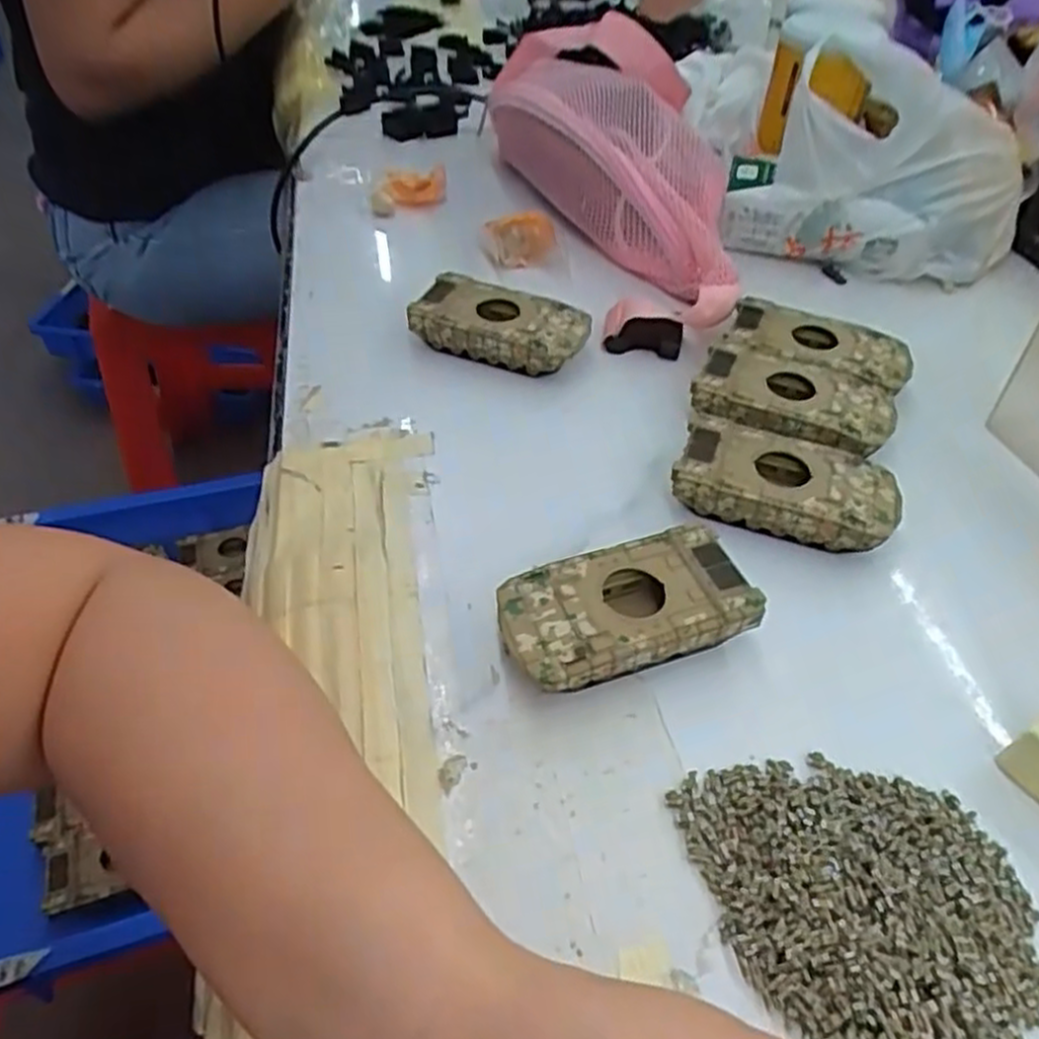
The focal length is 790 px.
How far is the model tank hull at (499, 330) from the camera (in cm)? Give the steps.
Edges: (411, 302), (582, 347)
Actual size ≈ 10.1 cm
Size in the image = √((582 - 411)² + (347 - 302)²) = 177 px
Distance from the camera = focal length × actual size / size in the image = 790 × 10.1 / 177 = 45.1 cm
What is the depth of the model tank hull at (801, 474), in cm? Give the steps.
Edges: (677, 460), (900, 520)
Actual size ≈ 10.8 cm
Size in the image = √((900 - 677)² + (520 - 460)²) = 231 px
Distance from the camera = focal length × actual size / size in the image = 790 × 10.8 / 231 = 36.9 cm
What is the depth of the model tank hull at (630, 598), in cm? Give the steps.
Edges: (503, 645), (741, 572)
Actual size ≈ 9.9 cm
Size in the image = √((741 - 503)² + (645 - 572)²) = 249 px
Distance from the camera = focal length × actual size / size in the image = 790 × 9.9 / 249 = 31.4 cm
